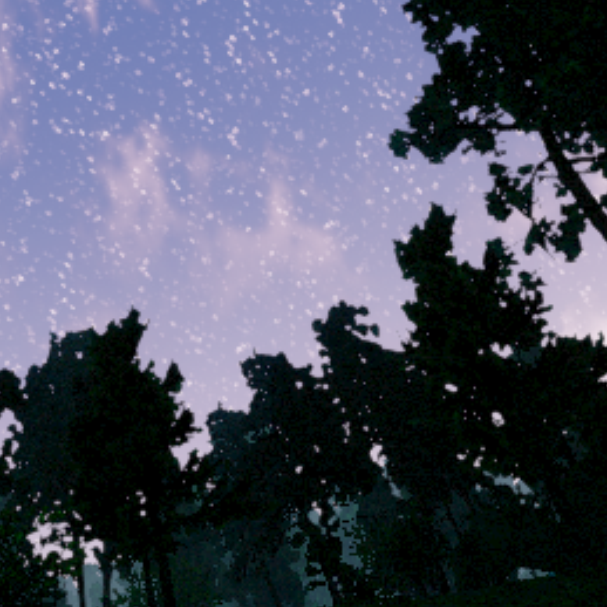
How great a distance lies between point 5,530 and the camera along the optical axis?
74.7 feet

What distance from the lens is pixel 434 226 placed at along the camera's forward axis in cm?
3632

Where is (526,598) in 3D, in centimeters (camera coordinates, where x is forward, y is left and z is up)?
(2749, -728, -967)

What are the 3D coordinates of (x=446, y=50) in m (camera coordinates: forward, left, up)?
(43.39, -8.20, 15.02)

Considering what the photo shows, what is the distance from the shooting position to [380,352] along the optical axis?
2822 inches

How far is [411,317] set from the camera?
34.4 meters

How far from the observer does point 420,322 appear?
3341 cm

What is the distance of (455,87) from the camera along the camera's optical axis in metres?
44.6

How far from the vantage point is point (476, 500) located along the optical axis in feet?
223

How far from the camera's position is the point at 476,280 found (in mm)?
35066

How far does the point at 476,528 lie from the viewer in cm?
4571
